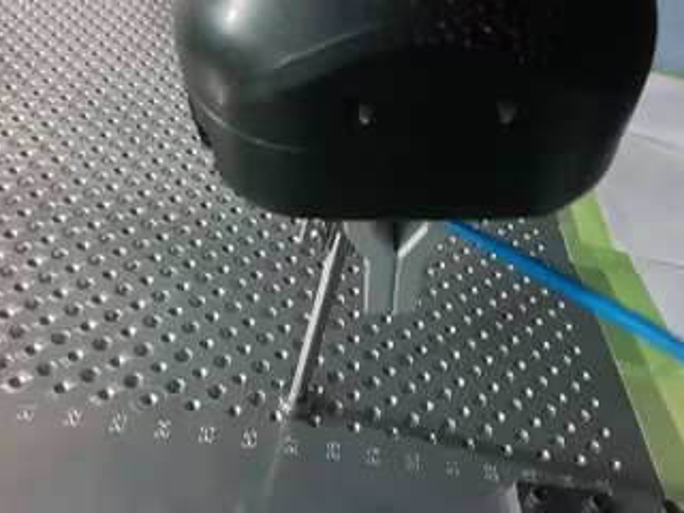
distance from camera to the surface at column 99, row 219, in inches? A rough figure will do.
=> about 16 inches
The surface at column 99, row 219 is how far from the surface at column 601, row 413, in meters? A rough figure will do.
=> about 0.32 meters
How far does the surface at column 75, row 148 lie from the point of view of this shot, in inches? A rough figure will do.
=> about 18 inches
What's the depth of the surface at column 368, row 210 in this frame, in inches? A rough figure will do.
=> about 4 inches
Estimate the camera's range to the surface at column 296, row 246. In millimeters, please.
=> about 417 millimeters
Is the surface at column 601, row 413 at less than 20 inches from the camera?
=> yes
